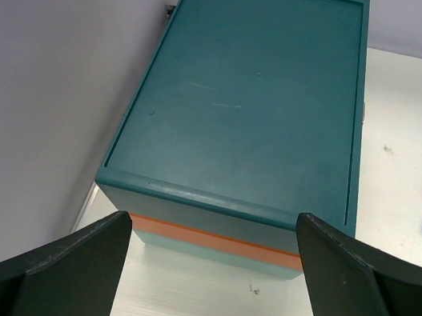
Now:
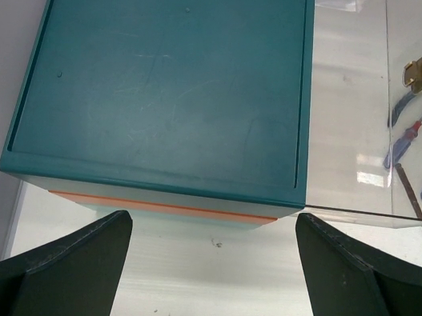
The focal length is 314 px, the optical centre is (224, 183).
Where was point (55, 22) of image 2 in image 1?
[154, 75]
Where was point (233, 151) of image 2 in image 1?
[290, 188]
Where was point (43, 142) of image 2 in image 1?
[132, 163]
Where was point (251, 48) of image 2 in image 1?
[309, 106]
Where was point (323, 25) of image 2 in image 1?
[367, 100]
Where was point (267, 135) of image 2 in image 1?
[321, 177]
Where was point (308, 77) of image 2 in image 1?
[359, 133]
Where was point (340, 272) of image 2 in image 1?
on the gripper
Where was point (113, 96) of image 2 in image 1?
[192, 133]
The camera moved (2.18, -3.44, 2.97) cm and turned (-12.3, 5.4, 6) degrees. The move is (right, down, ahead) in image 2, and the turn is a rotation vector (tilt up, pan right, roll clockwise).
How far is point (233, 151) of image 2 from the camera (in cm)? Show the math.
In image 1: (290, 188)
Lens distortion: small
With the camera's turn undone = (290, 188) rotated by (12.3, -5.4, -6) degrees = (257, 115)
Parallax in y = 115 - 151 = -36 px
Pixels from centre = 115 - 183 = -68 px
Depth = (focal length × move down - pixels from centre × move ahead) / parallax = (314 × (-3.44) - (-68) × 2.97) / (-36) = (-1080.16 - (-201.96)) / (-36) = -878.2 / (-36) = 24.4 cm
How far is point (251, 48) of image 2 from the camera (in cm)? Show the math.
In image 1: (309, 106)
Lens distortion: small
With the camera's turn undone = (309, 106) rotated by (12.3, -5.4, -6) degrees = (271, 24)
Parallax in y = 24 - 48 = -24 px
Pixels from centre = 24 - 183 = -159 px
Depth = (focal length × move down - pixels from centre × move ahead) / parallax = (314 × (-3.44) - (-159) × 2.97) / (-24) = (-1080.16 - (-472.23)) / (-24) = -607.93 / (-24) = 25.3 cm
